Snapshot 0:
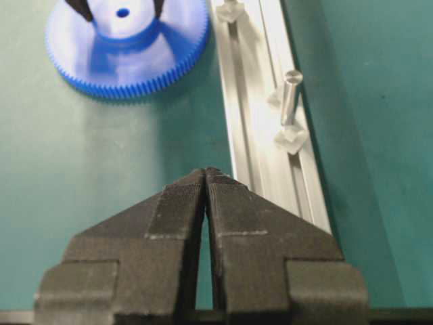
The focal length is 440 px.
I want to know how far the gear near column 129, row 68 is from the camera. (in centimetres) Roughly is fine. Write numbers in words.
thirty-seven centimetres
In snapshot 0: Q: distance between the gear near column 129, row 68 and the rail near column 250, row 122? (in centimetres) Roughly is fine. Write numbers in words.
eleven centimetres
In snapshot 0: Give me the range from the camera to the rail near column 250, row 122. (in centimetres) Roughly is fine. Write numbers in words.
thirty-three centimetres
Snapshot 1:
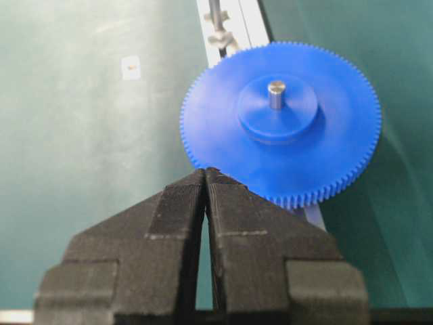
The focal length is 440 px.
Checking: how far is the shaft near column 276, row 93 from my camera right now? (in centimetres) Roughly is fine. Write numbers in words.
twenty-nine centimetres
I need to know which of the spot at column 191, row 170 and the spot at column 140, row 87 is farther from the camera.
the spot at column 140, row 87
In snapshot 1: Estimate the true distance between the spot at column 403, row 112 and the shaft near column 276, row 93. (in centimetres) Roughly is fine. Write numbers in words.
fourteen centimetres
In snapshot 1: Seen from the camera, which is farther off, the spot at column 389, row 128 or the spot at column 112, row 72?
the spot at column 112, row 72
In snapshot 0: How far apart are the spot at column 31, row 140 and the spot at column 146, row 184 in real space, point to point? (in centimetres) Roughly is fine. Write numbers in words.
eleven centimetres
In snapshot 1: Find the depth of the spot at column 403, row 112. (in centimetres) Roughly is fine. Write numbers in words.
thirty-seven centimetres
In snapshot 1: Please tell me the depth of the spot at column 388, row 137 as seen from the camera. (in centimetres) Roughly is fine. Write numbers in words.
thirty-six centimetres
